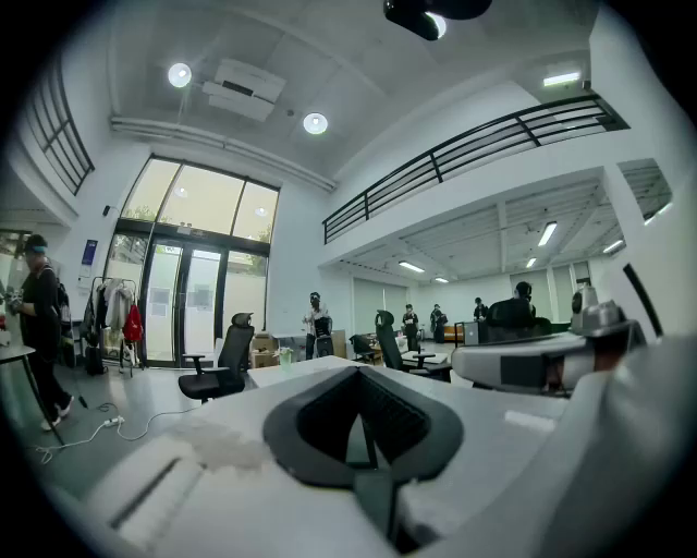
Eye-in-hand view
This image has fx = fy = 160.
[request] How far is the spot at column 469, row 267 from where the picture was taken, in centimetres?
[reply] Maybe 482.4 centimetres.
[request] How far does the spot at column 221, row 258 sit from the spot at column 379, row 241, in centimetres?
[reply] My estimate is 319.9 centimetres.
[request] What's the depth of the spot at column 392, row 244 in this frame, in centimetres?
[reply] Depth: 299.9 centimetres.
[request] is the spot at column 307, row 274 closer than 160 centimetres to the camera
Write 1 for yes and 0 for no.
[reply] 0
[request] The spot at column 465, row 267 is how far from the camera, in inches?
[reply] I'd estimate 190.1 inches.
